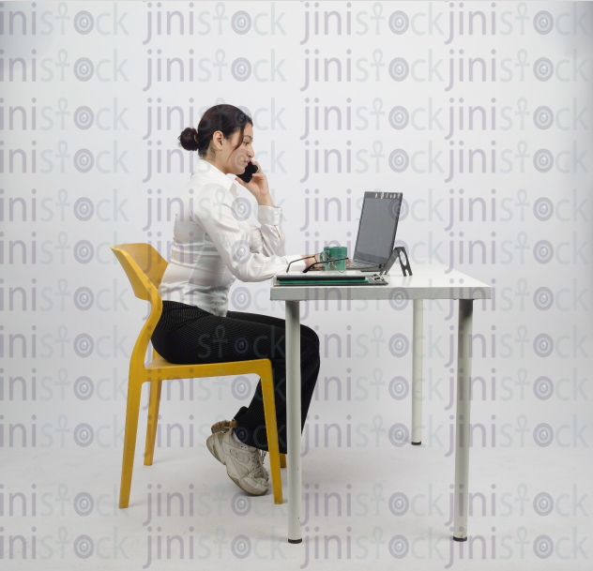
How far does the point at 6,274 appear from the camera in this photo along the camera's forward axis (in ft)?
11.9

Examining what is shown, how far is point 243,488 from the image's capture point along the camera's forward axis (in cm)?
230

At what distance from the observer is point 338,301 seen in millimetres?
3561

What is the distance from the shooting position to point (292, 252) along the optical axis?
3.51 m

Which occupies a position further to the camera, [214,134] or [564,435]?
[564,435]

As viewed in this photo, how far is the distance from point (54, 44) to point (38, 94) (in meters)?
0.26

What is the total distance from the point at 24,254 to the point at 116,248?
1.71 m

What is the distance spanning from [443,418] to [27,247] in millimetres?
2195

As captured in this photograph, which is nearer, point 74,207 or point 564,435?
point 564,435

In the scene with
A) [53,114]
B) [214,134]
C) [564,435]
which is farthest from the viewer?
[53,114]

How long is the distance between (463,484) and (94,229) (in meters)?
2.35

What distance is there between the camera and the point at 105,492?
2332 mm

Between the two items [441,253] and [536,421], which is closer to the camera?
[536,421]

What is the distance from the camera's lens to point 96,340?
3553 mm

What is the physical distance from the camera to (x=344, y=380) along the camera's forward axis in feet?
11.1

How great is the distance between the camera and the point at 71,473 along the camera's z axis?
2.51 m

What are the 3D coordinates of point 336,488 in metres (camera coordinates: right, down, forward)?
(0.13, 0.67, 2.38)

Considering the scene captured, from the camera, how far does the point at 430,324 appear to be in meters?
3.63

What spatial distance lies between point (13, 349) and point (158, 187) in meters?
1.07

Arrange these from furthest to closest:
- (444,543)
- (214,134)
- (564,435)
(564,435) → (214,134) → (444,543)

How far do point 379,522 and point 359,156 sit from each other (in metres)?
2.00

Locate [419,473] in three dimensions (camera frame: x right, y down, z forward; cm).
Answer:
(43, 65, 249)

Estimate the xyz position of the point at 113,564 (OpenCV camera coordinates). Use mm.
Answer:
(-471, 718, 1846)
